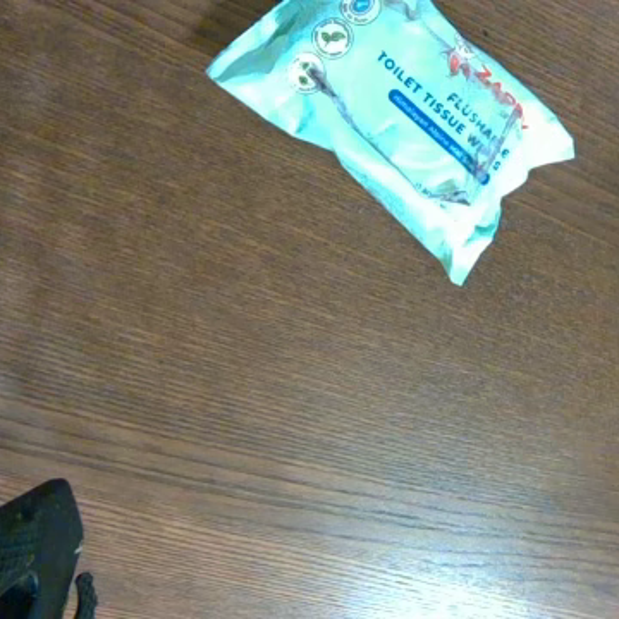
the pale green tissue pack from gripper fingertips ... 155 millimeters
